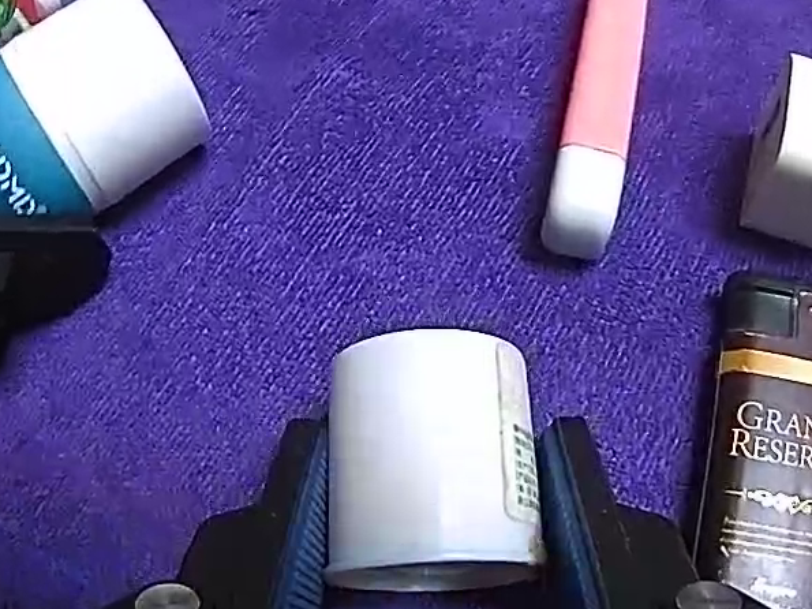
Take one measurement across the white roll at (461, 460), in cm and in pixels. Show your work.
Actual size ≈ 2.6 cm
Opposite edges: (329, 460), (535, 460)
Size in the image = 535 − 329 = 206 px
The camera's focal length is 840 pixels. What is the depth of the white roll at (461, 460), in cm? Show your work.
Distance = focal length × actual size / size in the image = 840 × 2.6 / 206 = 10.6 cm
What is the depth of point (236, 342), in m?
0.137
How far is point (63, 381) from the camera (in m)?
0.134
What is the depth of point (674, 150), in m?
0.154
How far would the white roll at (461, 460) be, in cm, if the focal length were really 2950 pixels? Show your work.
Distance = focal length × actual size / size in the image = 2950 × 2.6 / 206 = 37.2 cm
